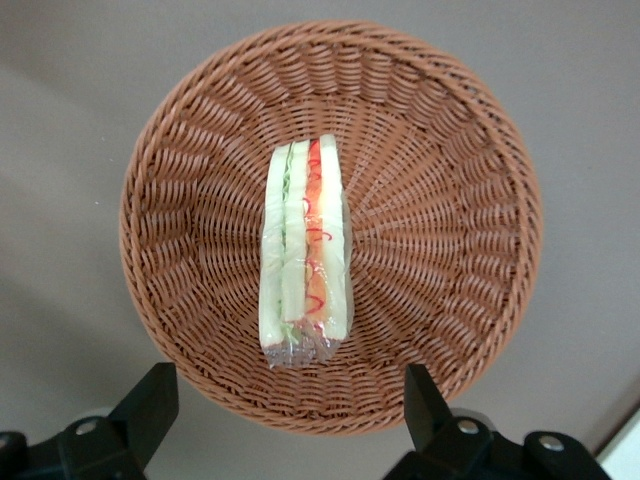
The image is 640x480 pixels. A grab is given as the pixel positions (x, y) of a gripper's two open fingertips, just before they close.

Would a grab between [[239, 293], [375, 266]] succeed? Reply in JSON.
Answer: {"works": true}

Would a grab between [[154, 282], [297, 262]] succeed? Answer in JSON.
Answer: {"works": false, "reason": "finger_hits_object"}

